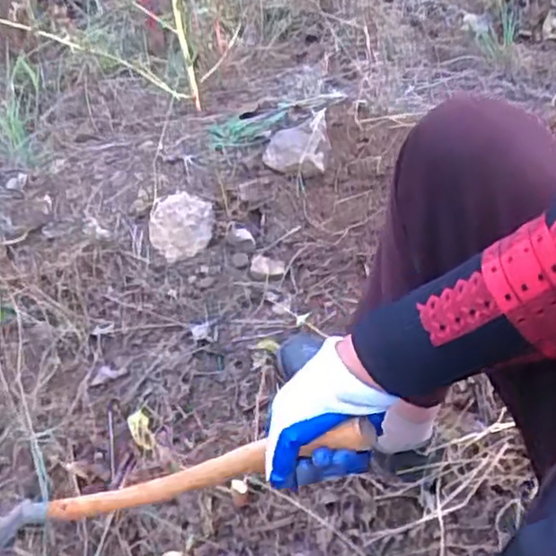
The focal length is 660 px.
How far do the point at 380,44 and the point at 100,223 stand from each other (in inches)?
27.09

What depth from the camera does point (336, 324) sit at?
38.41 inches

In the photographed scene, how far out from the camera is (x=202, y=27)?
1.343 meters

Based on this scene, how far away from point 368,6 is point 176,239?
2.235ft

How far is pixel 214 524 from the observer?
32.74 inches

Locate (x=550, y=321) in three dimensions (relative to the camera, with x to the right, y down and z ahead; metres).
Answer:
(0.181, 0.028, 0.440)

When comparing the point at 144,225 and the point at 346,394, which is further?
the point at 144,225

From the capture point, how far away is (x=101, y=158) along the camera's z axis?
119.3cm

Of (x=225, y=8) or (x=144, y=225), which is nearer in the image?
(x=144, y=225)

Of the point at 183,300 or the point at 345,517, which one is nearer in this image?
the point at 345,517

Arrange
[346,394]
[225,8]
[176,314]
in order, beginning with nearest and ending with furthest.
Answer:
[346,394], [176,314], [225,8]

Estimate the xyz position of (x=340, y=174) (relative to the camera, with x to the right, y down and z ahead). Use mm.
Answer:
(101, -167, 1059)

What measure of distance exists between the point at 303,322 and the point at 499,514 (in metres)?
0.358

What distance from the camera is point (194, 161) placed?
1126 mm

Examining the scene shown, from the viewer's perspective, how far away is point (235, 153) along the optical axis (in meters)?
1.115

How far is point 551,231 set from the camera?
428mm

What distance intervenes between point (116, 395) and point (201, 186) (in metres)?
0.358

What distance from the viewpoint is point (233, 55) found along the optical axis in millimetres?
1374

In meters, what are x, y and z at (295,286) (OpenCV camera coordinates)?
(0.027, 0.011, 1.004)

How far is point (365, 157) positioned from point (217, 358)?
398 mm

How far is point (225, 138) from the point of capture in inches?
44.75

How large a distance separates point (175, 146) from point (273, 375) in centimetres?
47.3

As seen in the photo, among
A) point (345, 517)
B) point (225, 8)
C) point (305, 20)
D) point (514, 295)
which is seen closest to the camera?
point (514, 295)
